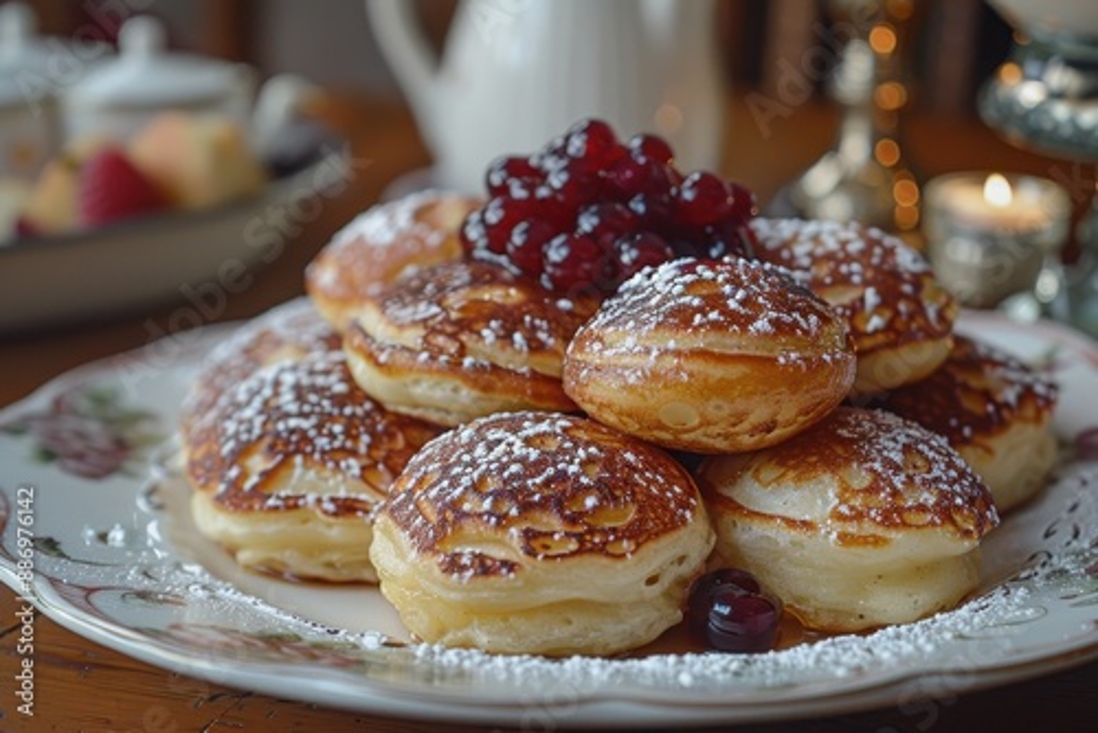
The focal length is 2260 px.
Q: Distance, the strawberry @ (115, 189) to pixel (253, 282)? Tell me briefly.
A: 5.9 centimetres
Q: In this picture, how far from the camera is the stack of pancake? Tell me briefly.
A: Maybe 53.4 centimetres.
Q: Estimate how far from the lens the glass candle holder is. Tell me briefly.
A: 81.3 centimetres.
